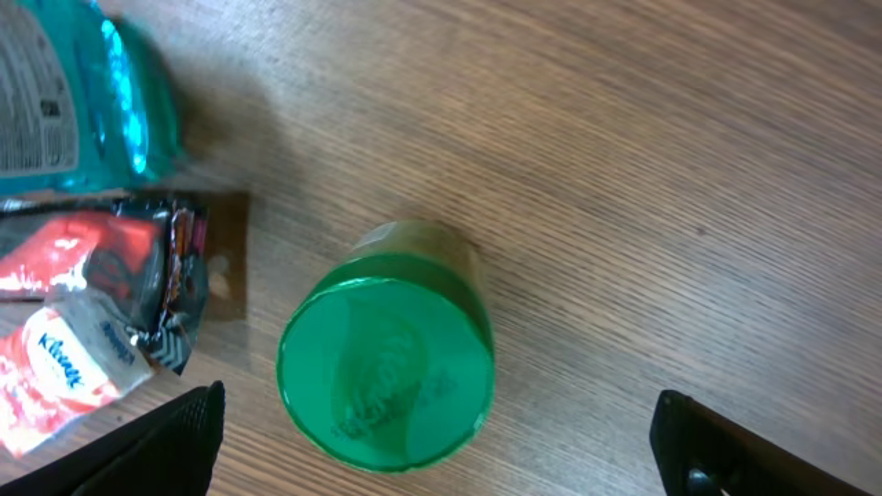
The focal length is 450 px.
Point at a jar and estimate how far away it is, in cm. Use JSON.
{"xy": [387, 361], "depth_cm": 13.0}
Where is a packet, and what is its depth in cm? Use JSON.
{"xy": [104, 269], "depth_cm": 19.8}
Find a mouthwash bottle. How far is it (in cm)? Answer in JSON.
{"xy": [69, 97], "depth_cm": 16.0}
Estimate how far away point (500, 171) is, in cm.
19.6
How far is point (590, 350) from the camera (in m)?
0.215
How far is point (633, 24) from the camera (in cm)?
17.7
